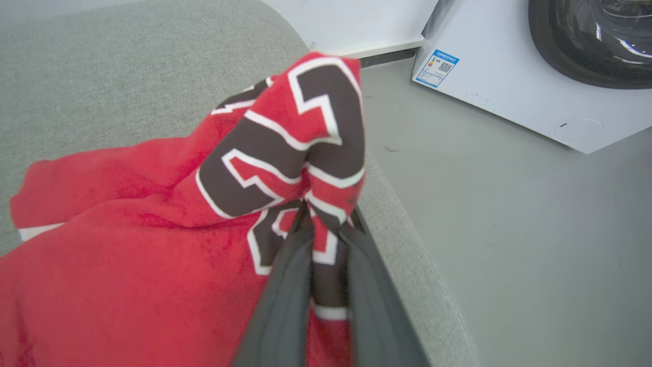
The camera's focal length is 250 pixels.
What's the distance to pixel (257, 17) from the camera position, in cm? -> 25.9
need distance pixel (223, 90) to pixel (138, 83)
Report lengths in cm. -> 6.5
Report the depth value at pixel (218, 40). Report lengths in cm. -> 23.0
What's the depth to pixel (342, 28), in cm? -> 59.6
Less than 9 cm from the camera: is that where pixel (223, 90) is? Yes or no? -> no
